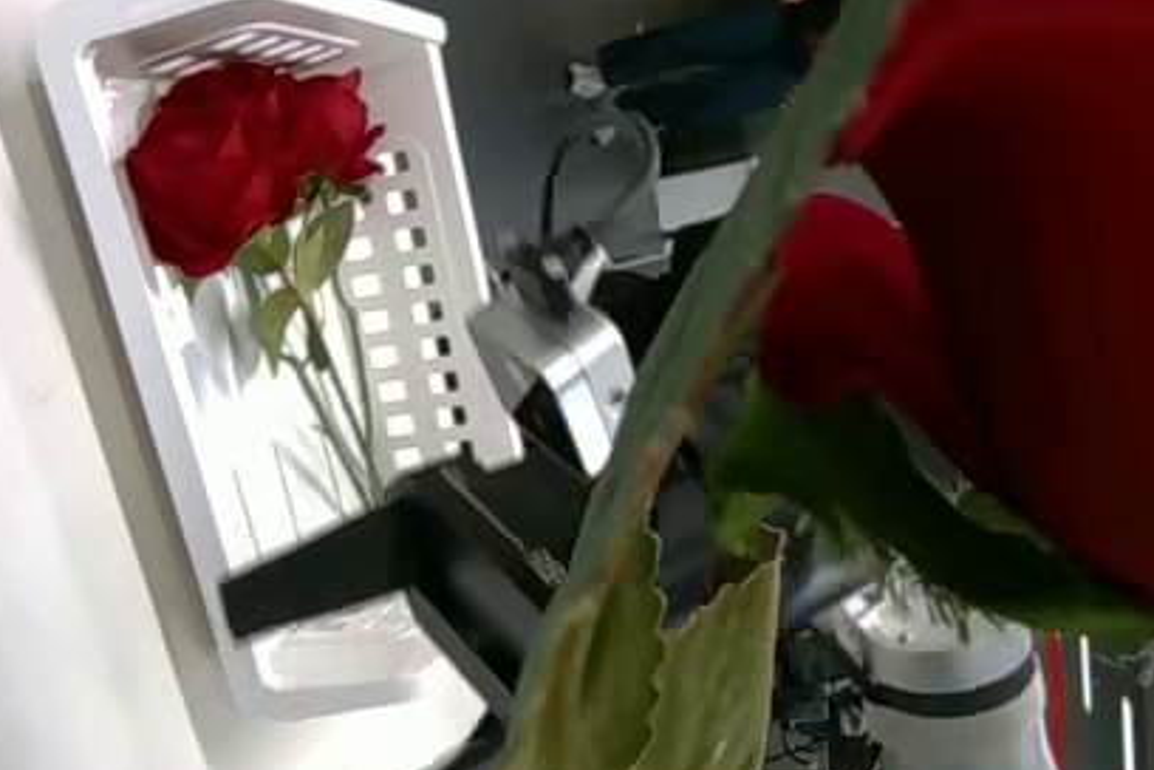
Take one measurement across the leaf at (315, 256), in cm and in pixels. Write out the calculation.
True size ≈ 4.8 cm
Edge pixels: (294, 278), (352, 220)
Size in the image = √((352 − 294)² + (278 − 220)²) = 82 px
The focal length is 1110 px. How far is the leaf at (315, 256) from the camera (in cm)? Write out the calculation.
Depth = focal length × true size / size in the image = 1110 × 4.8 / 82 = 65.0 cm
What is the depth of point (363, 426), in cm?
78.4
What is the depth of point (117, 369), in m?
0.558
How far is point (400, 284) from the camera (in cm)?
76.3
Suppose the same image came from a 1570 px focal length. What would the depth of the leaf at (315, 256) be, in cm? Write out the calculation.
Depth = focal length × true size / size in the image = 1570 × 4.8 / 82 = 91.9 cm
